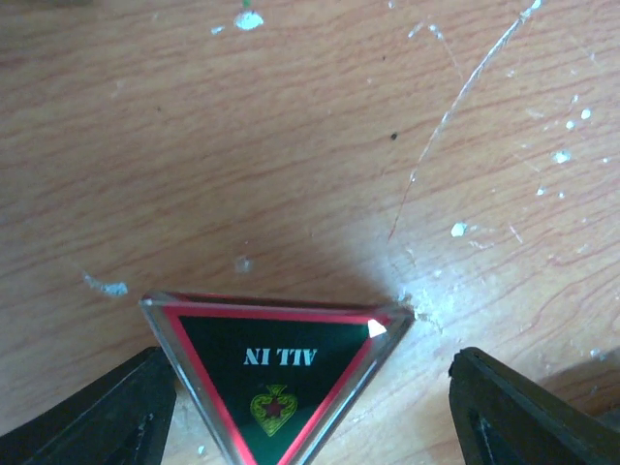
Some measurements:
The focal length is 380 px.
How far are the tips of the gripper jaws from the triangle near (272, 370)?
1.0 centimeters
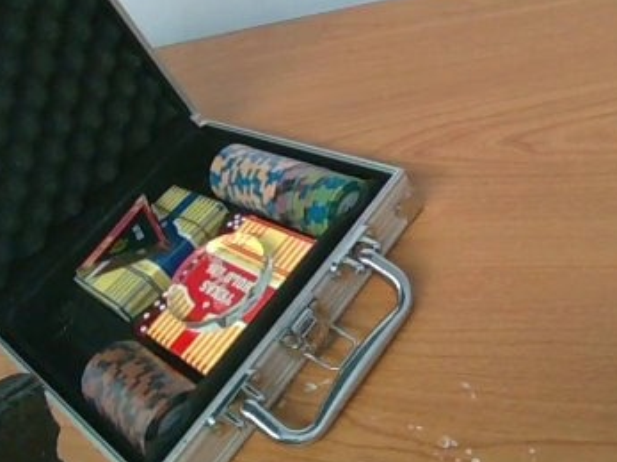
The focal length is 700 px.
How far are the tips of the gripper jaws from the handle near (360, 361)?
25.2 centimeters
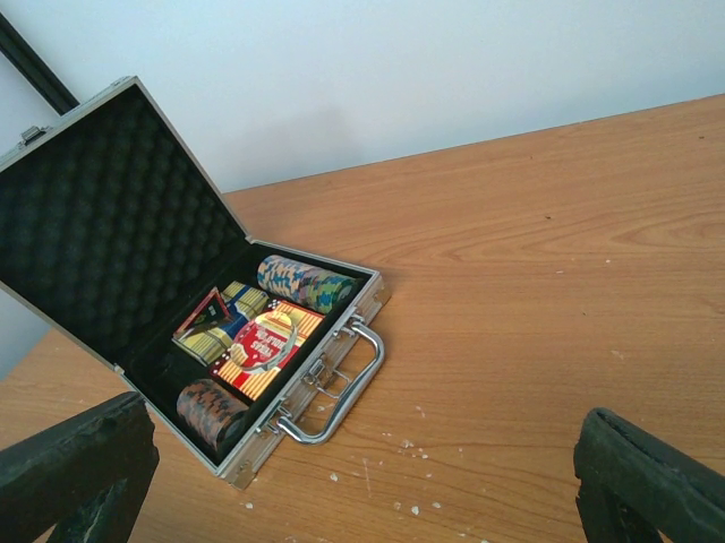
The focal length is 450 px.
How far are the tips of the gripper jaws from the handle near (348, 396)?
25.6 centimeters
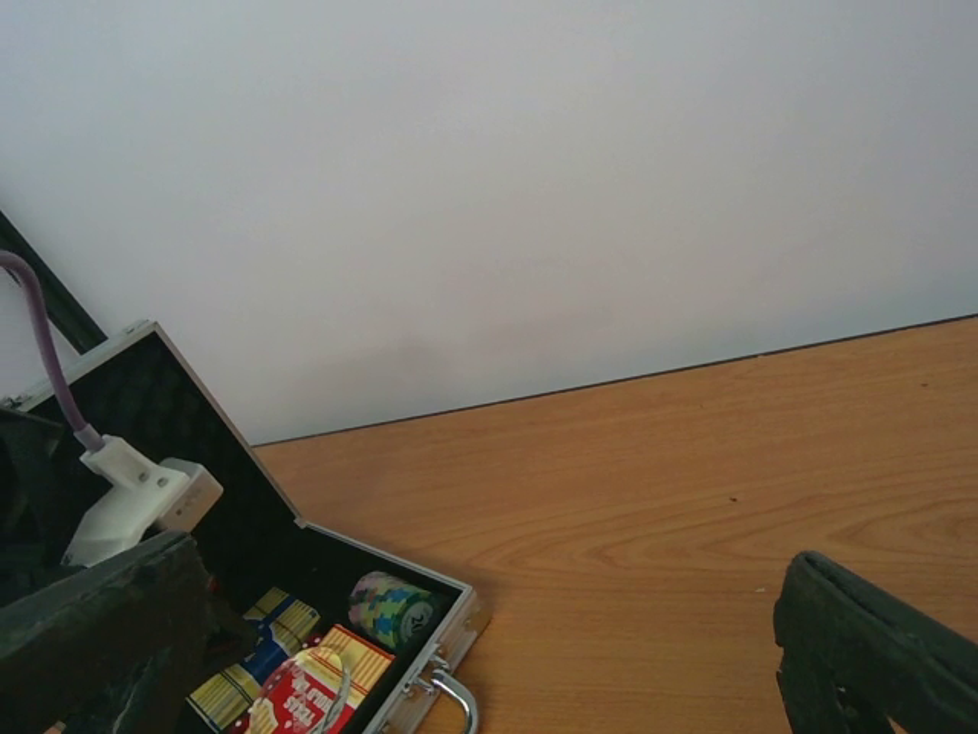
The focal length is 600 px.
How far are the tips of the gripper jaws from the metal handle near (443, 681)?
28.3 centimeters
